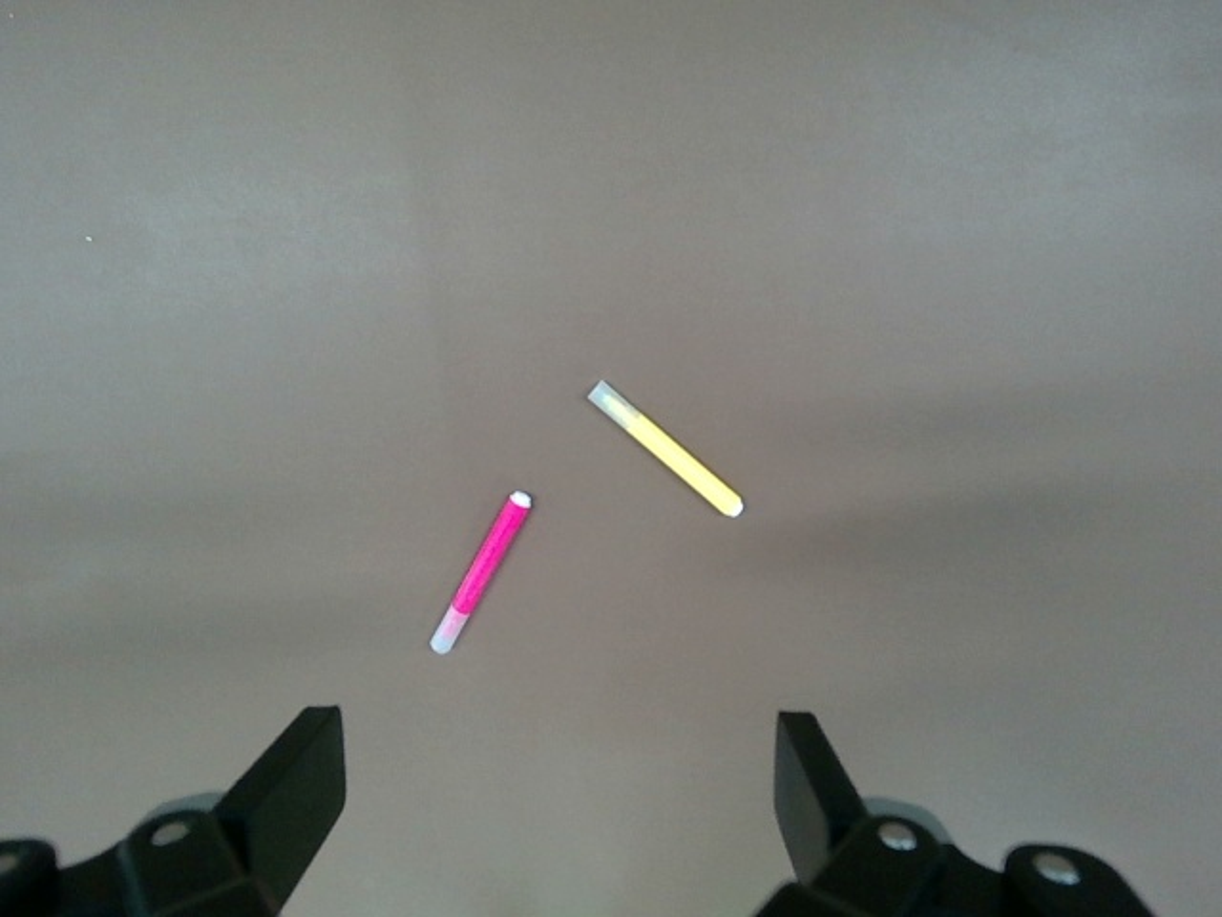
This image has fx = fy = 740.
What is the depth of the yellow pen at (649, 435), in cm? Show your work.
Real size ≈ 13.2 cm
Edge pixels: (595, 389), (740, 513)
Size in pixels = √((740 − 595)² + (513 − 389)²) = 191 px
Distance from the camera = focal length × real size ÷ size in pixels = 740 × 13.2 ÷ 191 = 51.1 cm
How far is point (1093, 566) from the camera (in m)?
0.529
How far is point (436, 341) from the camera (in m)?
0.493
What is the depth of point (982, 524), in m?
0.522
